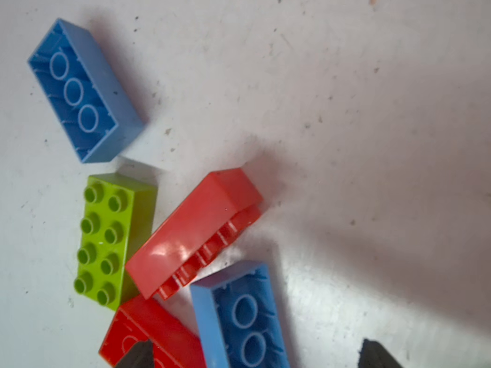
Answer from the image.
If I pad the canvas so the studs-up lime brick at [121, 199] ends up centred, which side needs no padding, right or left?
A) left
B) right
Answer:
B
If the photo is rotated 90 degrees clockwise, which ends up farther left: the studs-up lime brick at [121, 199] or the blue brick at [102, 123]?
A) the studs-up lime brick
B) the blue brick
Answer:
A
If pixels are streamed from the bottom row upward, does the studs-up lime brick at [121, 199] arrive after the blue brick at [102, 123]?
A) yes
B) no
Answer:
B
